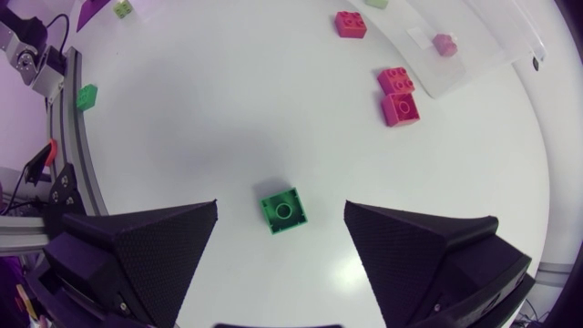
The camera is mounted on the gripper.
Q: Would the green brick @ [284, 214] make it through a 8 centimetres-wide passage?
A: Yes.
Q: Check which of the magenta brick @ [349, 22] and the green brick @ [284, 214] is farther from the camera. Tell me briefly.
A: It would be the magenta brick.
